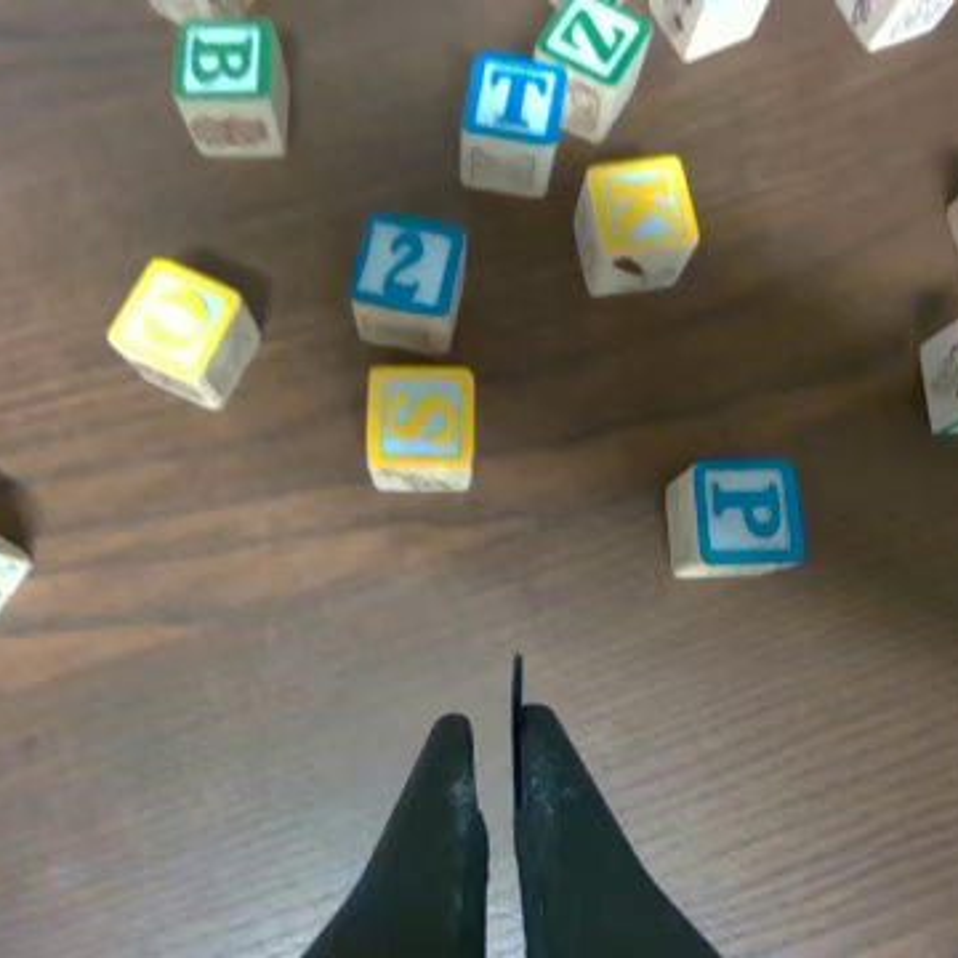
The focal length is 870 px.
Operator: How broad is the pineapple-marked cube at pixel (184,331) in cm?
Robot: 4.0
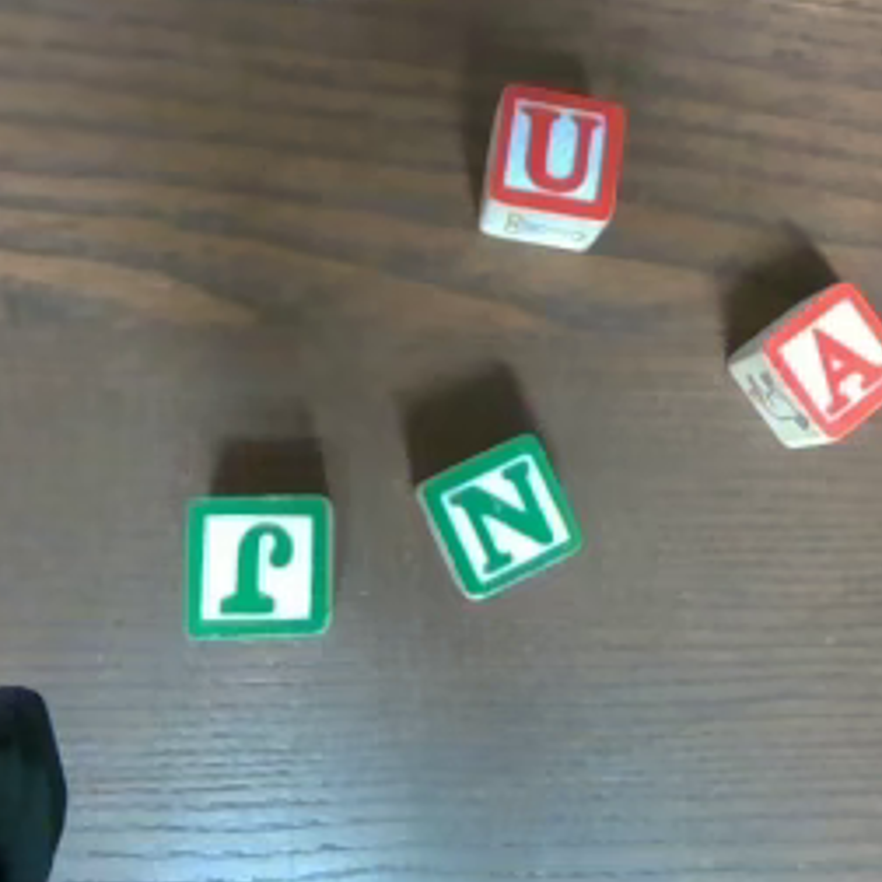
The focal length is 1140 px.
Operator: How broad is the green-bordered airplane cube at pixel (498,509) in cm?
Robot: 3.1
